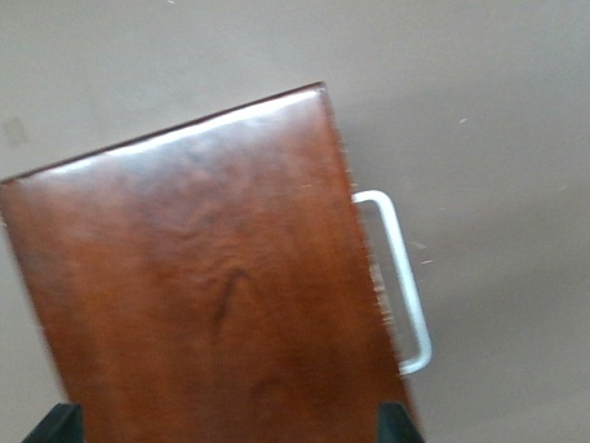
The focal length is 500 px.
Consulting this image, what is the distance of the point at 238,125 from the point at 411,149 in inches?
11.15

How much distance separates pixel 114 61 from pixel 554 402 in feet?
2.17

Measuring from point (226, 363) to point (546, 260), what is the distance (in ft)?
1.39

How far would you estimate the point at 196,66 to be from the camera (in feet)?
1.83

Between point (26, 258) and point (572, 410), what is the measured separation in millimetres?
638

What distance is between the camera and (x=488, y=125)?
0.59 meters

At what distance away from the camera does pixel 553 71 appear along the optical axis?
588 mm

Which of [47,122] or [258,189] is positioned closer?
[258,189]

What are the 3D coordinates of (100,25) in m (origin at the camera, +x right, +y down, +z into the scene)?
(-0.217, -0.218, 0.545)

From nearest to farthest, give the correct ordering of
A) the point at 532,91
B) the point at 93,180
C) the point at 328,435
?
1. the point at 93,180
2. the point at 328,435
3. the point at 532,91

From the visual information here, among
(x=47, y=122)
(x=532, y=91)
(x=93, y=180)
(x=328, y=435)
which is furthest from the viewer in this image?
(x=532, y=91)

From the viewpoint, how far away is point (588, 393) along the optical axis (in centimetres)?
62.9

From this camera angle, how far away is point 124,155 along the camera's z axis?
1.169 ft

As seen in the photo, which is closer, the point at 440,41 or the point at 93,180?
the point at 93,180

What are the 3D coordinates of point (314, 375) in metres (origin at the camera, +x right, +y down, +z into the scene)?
(0.014, 0.118, 0.383)

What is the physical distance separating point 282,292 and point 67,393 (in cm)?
18.3

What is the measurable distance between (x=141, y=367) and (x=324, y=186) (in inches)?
7.66

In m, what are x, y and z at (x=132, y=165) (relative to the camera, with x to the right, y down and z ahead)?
(-0.119, -0.040, 0.357)

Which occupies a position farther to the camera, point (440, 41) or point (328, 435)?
point (440, 41)

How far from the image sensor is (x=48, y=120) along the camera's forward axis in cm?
55.0

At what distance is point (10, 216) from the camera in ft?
1.16

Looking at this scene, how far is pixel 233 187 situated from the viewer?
0.36 metres

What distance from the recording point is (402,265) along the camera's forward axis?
59.7 centimetres
